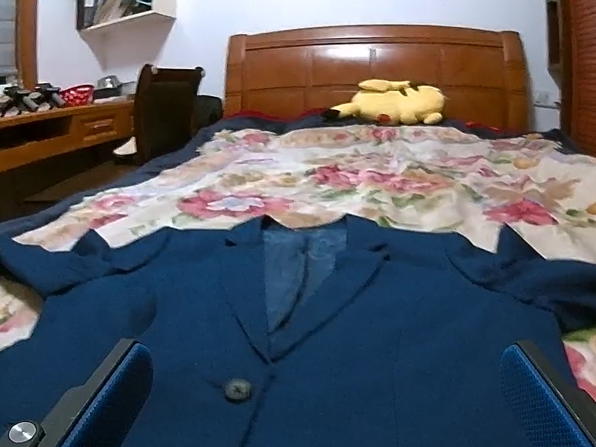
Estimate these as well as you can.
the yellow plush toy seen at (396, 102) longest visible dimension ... 38 cm
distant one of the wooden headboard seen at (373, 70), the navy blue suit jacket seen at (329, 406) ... the wooden headboard
